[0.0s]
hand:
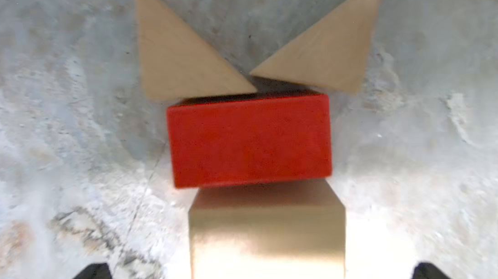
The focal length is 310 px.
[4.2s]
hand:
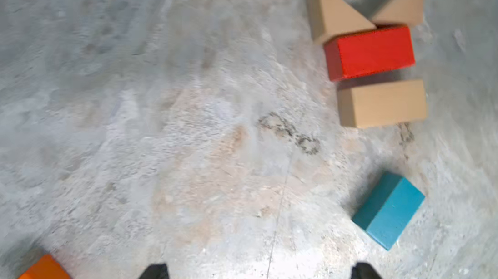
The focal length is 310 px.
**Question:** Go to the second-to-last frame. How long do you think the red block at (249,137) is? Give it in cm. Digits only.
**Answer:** 5.9

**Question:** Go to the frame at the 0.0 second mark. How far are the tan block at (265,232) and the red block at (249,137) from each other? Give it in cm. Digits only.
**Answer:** 3.5

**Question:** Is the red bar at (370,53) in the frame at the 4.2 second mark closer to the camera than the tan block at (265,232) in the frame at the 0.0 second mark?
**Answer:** no

